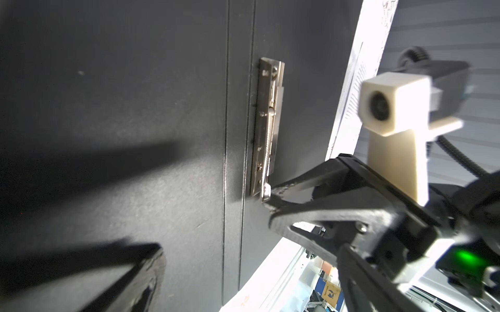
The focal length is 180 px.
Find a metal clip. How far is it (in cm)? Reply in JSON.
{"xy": [269, 89], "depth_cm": 11.7}
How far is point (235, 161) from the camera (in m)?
0.122
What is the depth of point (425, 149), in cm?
11.1
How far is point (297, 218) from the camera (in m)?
0.125
